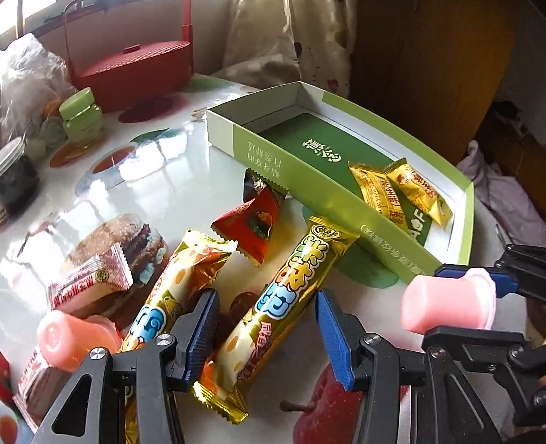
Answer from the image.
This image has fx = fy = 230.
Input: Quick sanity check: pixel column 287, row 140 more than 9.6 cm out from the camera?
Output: Yes
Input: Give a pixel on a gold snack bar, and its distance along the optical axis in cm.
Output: column 290, row 288, 11.1 cm
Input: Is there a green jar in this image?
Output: Yes
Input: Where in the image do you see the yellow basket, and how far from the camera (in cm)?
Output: I can't spot any yellow basket.
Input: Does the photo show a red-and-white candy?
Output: Yes
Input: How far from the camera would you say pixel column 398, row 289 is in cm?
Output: 14.2 cm
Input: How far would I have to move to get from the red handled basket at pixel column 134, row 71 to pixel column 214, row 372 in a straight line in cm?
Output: 36.4 cm
